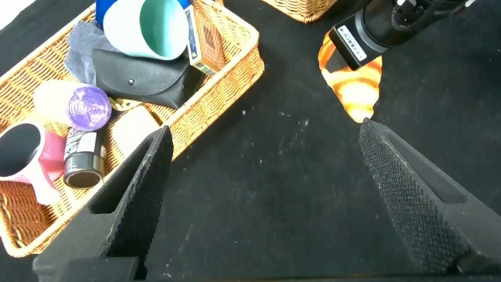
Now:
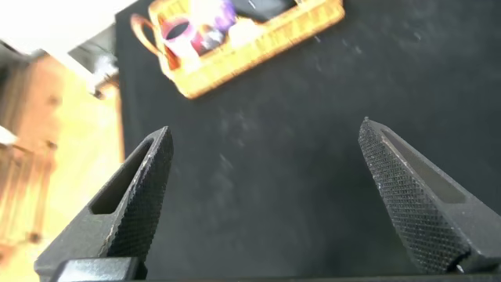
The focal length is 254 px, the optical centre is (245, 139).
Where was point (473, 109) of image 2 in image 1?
[489, 190]
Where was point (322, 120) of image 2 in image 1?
[297, 255]
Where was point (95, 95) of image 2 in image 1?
out of view
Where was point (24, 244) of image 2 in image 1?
out of view
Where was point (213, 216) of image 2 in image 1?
out of view
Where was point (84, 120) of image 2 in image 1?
out of view
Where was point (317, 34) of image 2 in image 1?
[239, 102]
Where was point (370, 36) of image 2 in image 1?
[311, 95]
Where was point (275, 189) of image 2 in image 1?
out of view
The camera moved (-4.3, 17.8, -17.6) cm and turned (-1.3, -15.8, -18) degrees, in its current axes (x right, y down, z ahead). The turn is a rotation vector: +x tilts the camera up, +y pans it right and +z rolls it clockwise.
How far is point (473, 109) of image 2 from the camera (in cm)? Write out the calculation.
Match in image 1: (489, 190)
Lens distortion: small
Corrected for the turn = (489, 190) rotated by (1.3, 15.8, 18) degrees = (628, 318)
Parallax in y = 318 − 109 = 209 px
Pixels from centre = 318 − 139 = 179 px
Depth = (focal length × move down − pixels from centre × move ahead) / parallax = (254 × 17.8 − 179 × (-17.6)) / 209 = (4521.2 − (-3150.4)) / 209 = 7671.6 / 209 = 36.7 cm
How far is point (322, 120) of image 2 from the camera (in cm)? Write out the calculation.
Match in image 1: (297, 255)
Lens distortion: small
Corrected for the turn = (297, 255) rotated by (1.3, 15.8, 18) degrees = (332, 279)
Parallax in y = 279 − 120 = 159 px
Pixels from centre = 279 − 139 = 140 px
Depth = (focal length × move down − pixels from centre × move ahead) / parallax = (254 × 17.8 − 140 × (-17.6)) / 159 = (4521.2 − (-2464)) / 159 = 6985.2 / 159 = 43.9 cm
